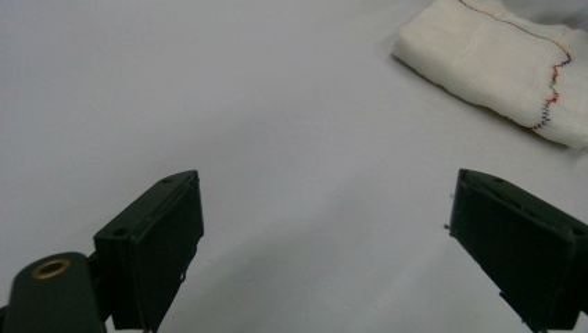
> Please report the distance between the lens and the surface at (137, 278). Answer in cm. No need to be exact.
Roughly 6 cm.
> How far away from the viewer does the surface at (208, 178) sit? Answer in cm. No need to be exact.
Roughly 16 cm.
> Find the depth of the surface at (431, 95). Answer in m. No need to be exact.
Roughly 0.21 m.
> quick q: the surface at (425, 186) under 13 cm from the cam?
No.
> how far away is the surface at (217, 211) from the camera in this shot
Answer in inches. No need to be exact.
Roughly 6 in.
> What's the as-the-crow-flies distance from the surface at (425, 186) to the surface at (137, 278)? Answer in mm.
Roughly 147 mm.
